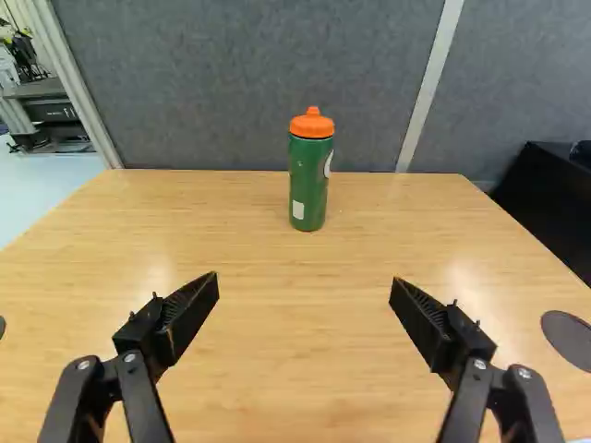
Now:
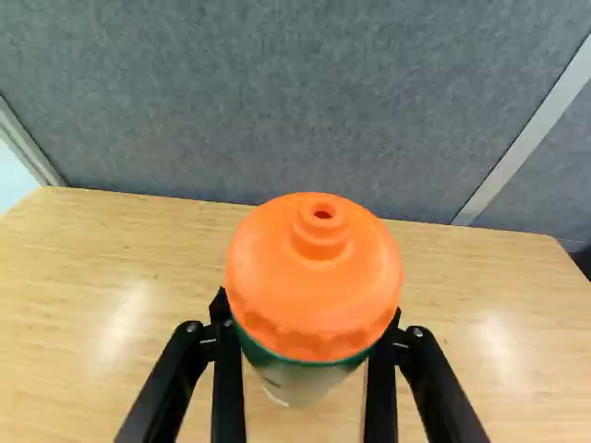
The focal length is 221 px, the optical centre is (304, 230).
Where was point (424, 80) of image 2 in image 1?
[352, 79]
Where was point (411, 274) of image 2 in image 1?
[364, 193]
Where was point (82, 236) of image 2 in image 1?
[150, 189]
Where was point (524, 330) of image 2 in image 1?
[434, 212]
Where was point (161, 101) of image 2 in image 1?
[202, 102]
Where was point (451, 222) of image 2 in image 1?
[393, 171]
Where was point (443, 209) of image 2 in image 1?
[386, 165]
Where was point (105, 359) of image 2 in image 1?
[186, 234]
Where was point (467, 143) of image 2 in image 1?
[387, 114]
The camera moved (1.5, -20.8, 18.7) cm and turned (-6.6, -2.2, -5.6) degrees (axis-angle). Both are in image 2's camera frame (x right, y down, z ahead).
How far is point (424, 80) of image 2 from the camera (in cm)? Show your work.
Same point in image 1: (352, 79)
Lens distortion: small
Corrected for the turn = (352, 79) rotated by (6.6, 2.2, 5.6) degrees = (383, 43)
Shift in x = 383 - 424 = -41 px
Pixels from centre = 383 - 304 = 79 px
Depth = (focal length × move right - pixels from centre × move ahead) / shift = (221 × 1.5 - 79 × 18.7) / (-41) = (331.5 - 1477.3) / (-41) = -1145.8 / (-41) = 27.9 cm
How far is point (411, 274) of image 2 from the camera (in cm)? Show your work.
Same point in image 1: (364, 193)
Lens distortion: small
Corrected for the turn = (364, 193) rotated by (6.6, 2.2, 5.6) degrees = (380, 172)
Shift in y = 172 - 274 = -102 px
Pixels from centre = 172 - 230 = -58 px
Depth = (focal length × move down - pixels from centre × move ahead) / shift = (221 × (-20.8) - (-58) × 18.7) / (-102) = (-4596.8 - (-1084.6)) / (-102) = -3512.2 / (-102) = 34.4 cm
